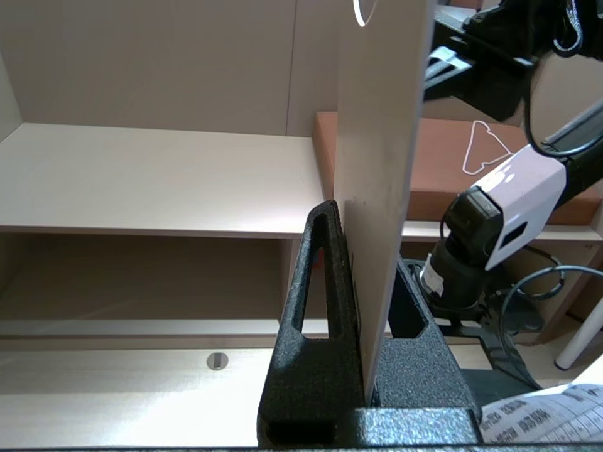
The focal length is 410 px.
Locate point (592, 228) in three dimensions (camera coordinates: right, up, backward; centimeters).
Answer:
(77.5, -0.8, -108.4)

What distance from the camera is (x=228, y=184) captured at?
1.05 meters

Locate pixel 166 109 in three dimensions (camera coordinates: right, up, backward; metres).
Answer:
(-0.390, 0.334, -1.178)

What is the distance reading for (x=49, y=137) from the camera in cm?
108.5

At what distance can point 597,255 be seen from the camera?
108.0 cm

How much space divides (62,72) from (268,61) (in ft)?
1.76

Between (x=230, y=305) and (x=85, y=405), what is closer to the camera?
(x=85, y=405)

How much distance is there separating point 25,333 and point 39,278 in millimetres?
188

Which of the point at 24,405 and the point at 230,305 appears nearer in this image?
the point at 24,405

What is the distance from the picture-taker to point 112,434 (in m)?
0.93

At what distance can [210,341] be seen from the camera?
1.12m

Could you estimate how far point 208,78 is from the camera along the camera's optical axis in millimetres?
1150

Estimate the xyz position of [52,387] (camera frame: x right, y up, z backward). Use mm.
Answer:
(-610, -394, -988)

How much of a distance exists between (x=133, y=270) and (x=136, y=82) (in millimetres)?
544

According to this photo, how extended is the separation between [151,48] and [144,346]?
0.79 metres

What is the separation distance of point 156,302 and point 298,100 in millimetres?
724

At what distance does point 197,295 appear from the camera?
121.1cm

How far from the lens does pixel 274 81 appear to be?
119.2 cm

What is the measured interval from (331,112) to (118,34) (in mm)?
624

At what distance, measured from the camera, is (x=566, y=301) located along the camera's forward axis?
3.899 feet
